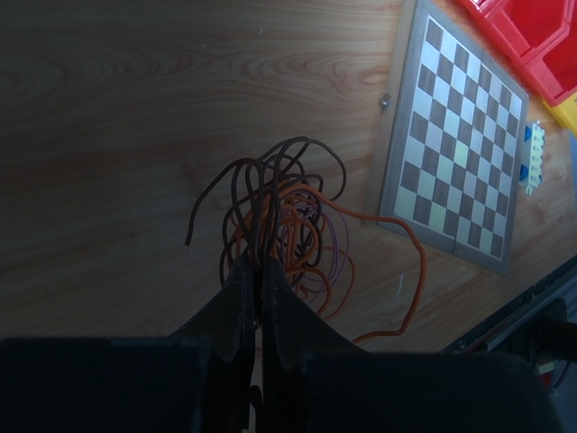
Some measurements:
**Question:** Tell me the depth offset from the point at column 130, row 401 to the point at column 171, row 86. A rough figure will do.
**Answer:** 285 millimetres

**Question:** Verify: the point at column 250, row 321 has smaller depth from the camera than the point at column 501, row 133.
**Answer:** yes

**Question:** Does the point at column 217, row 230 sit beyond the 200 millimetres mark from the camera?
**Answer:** yes

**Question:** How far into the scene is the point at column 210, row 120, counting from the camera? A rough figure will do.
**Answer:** 335 millimetres

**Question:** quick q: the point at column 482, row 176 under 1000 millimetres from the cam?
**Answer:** yes

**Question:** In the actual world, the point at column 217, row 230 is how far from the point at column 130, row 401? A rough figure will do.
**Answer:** 311 millimetres

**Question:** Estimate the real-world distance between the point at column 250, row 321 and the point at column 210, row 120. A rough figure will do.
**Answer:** 275 millimetres

